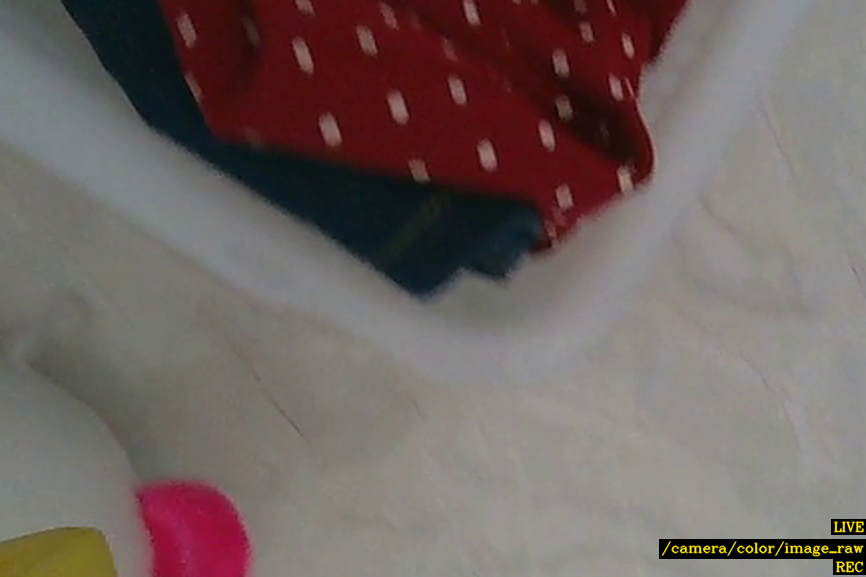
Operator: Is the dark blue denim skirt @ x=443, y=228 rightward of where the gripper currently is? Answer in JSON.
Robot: {"value": false}
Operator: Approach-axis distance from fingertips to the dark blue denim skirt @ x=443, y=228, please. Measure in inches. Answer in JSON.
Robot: {"value_in": 2.7}
